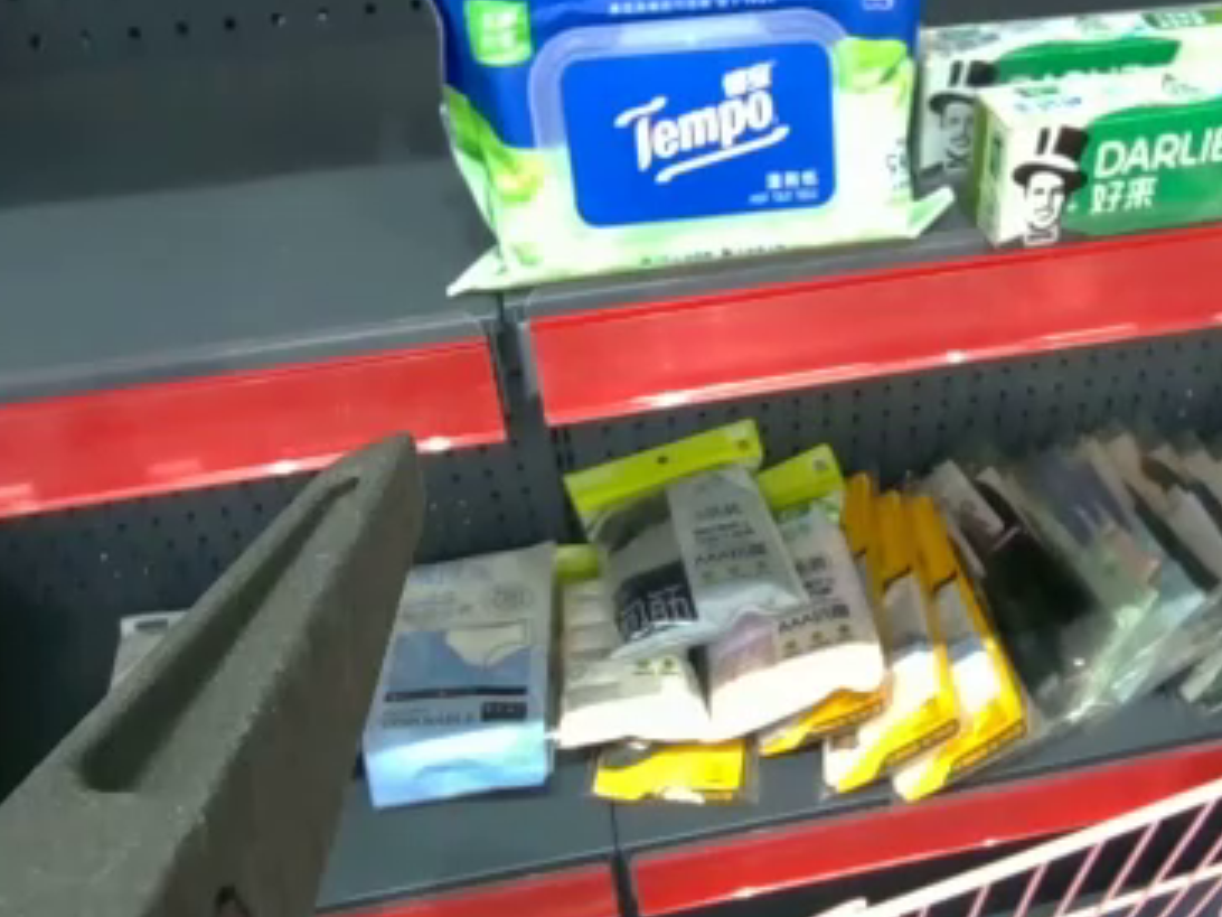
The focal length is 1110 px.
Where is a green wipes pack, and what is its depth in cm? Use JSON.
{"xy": [679, 105], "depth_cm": 38.9}
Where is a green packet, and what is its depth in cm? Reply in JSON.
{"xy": [1129, 152], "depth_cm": 41.2}
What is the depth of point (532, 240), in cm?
40.5
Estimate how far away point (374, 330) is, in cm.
41.1
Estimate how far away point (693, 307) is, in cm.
41.6
